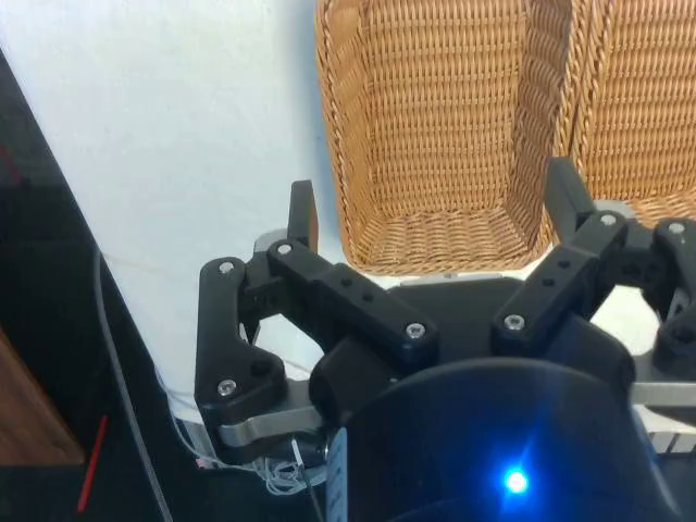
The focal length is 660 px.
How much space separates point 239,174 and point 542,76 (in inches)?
11.52

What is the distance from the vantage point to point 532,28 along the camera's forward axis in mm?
530

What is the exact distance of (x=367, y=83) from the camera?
565 mm

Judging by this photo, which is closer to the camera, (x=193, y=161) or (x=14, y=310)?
(x=193, y=161)

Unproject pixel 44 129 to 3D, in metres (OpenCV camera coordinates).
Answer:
(-0.281, -0.131, 0.613)

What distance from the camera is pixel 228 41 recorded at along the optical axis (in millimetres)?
551

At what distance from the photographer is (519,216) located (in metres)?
0.64

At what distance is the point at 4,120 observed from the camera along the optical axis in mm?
1338

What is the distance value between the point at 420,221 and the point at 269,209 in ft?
0.51

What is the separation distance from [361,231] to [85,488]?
0.77 m

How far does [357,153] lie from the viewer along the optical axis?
589mm

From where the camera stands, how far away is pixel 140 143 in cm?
62.4

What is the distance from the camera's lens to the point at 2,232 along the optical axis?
1.41 meters

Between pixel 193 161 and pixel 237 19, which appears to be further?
pixel 193 161

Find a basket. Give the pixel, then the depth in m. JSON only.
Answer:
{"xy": [434, 131], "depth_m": 0.603}

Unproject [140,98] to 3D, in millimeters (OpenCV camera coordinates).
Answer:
(-185, -154, 589)

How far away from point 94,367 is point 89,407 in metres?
0.08

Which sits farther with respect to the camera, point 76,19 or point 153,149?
point 153,149
